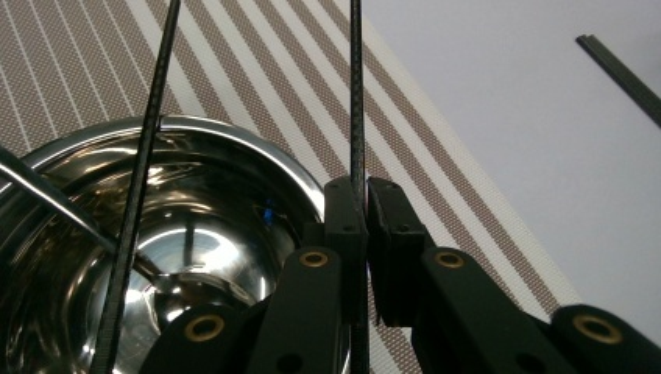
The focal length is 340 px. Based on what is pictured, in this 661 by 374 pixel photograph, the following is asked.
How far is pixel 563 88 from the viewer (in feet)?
0.867

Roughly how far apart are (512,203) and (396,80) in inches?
4.37

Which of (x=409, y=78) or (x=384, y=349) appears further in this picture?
(x=409, y=78)

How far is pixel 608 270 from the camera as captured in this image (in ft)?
0.673

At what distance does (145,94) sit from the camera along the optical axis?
19.5 cm

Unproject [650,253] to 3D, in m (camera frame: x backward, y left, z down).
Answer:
(-0.216, -0.207, 0.043)

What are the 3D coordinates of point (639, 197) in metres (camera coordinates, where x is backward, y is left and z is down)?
(-0.233, -0.216, 0.008)

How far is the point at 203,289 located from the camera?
0.146m

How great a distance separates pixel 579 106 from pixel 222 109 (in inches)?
10.39

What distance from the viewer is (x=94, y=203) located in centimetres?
13.7

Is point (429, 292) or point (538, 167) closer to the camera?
point (429, 292)

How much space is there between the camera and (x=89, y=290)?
5.60 inches

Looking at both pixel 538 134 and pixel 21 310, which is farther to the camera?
pixel 538 134

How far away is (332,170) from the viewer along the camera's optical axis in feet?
0.648

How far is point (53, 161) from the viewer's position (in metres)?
0.120

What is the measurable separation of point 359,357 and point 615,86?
0.326 m

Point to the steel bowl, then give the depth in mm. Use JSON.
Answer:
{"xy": [156, 257], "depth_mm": 157}

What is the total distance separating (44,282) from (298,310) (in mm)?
130
